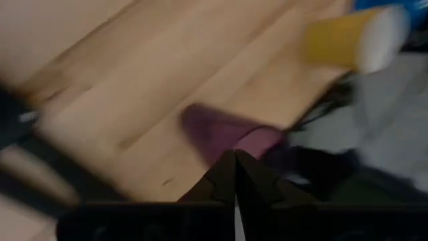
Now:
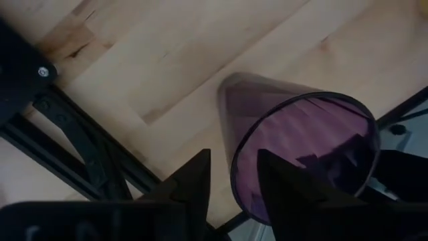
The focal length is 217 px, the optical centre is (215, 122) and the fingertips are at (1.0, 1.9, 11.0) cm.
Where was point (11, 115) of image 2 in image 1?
out of view
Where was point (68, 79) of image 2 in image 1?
[46, 119]
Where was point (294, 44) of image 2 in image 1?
[231, 83]
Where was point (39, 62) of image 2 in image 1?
[19, 109]
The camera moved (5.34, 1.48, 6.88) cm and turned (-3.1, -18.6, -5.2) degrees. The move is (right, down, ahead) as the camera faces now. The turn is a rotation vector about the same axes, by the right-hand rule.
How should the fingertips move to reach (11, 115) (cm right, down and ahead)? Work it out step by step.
Match in image 1: out of view, so can't triangulate
Depth by eye ≈ 22.2 cm
Right of the camera ≈ -21.2 cm
Down from the camera ≈ -0.7 cm
Offset = (right, down, depth) - fingertips = (-21.2, -0.7, 22.2) - (1.0, 1.9, 11.0) = (-22.2, -2.6, 11.2) cm
Between the fingers? no
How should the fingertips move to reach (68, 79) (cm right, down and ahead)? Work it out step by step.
Match in image 1: (46, 119)
Lens distortion: small
With the camera's turn undone = (46, 119) rotated by (3.1, 18.6, 5.2) degrees = (140, 99)
Shift in x = 140 - 68 = 72 px
Pixels from centre = 140 - 215 = -75 px
Depth = (focal length * move right - pixels from centre * move ahead) / shift = (217 * 5.34 - (-75) * 6.88) / 72 = (1158.78 - (-516)) / 72 = 1674.78 / 72 = 23.3 cm
Right of the camera = (x - centre x) * depth / focal length = (68 - 215) * 23.3 / 217 = -15.8 cm
Down from the camera = (y - centre y) * depth / focal length = (79 - 122) * 23.3 / 217 = -4.6 cm
Offset = (right, down, depth) - fingertips = (-15.8, -4.6, 23.3) - (1.0, 1.9, 11.0) = (-16.8, -6.5, 12.3) cm
Between the fingers? no
